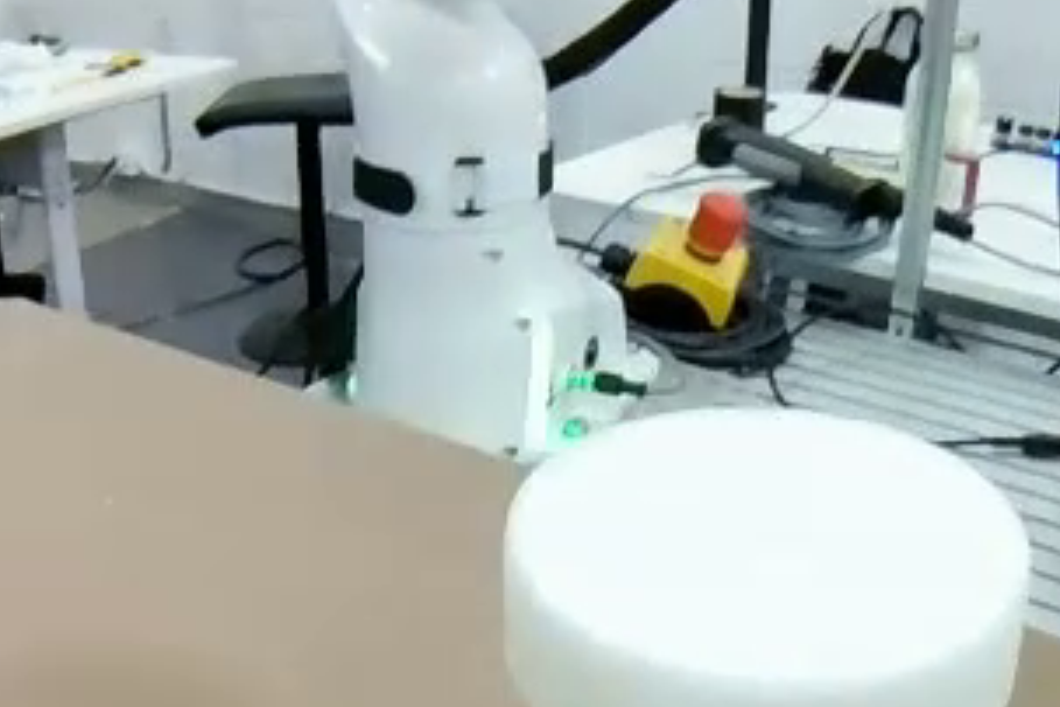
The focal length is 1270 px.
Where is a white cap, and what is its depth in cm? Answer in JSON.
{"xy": [764, 607], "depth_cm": 10.9}
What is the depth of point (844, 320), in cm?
100.1
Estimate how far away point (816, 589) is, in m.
0.111
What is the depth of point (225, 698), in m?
0.364
